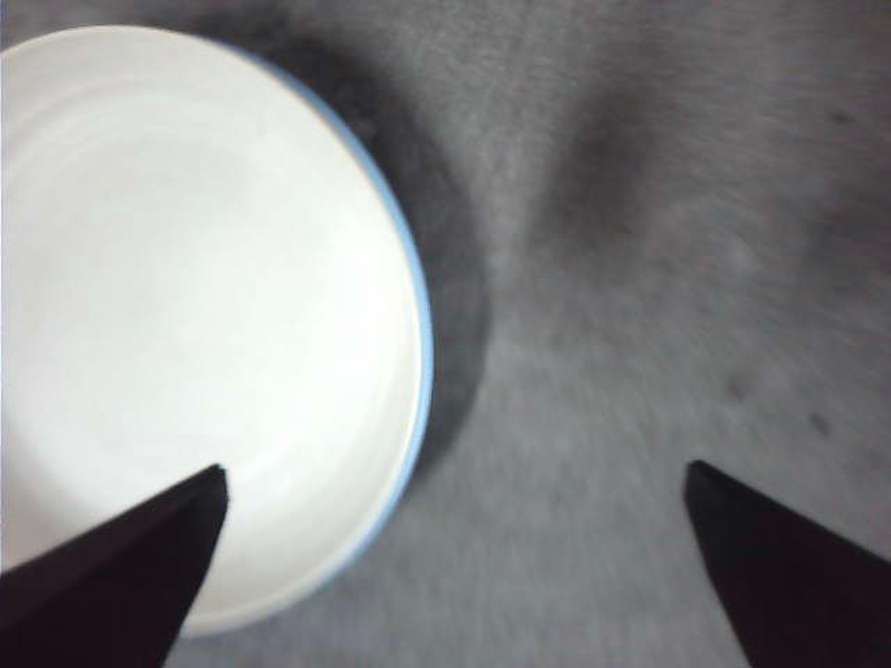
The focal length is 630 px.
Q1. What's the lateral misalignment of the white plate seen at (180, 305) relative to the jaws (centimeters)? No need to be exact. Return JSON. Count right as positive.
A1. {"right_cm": -10}

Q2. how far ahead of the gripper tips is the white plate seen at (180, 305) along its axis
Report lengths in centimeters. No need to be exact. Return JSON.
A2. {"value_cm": 11}

